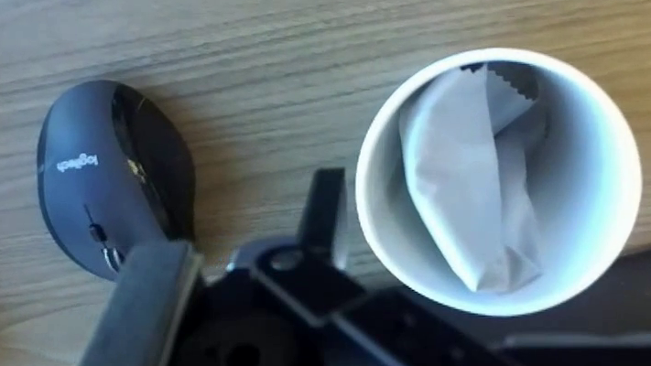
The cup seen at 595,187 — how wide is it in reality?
8.8 centimetres.
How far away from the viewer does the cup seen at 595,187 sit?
23.5 centimetres.
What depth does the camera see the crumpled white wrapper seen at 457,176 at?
22.5 centimetres.
